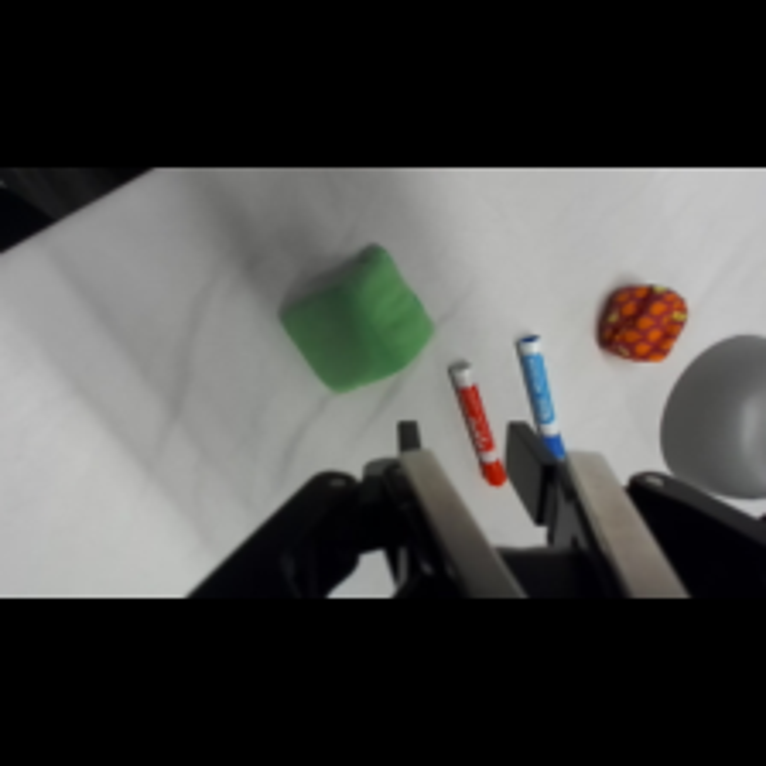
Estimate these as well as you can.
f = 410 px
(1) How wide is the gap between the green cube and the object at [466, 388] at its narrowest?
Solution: 1.4 in
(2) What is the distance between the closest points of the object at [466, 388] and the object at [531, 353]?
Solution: 1.7 in
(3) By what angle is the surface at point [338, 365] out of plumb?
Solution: 49°
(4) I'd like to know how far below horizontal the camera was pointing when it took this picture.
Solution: 72°
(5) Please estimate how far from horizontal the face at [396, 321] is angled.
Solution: 36°
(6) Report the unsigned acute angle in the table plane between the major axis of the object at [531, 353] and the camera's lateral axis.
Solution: 72°
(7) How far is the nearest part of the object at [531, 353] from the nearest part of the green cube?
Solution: 3.2 in
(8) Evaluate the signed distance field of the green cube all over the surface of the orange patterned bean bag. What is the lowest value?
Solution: 6.3 in
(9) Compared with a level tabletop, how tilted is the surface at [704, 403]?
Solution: 49°
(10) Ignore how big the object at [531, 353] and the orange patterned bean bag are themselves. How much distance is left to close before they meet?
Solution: 2.2 in
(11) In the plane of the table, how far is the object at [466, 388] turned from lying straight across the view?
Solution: 70°
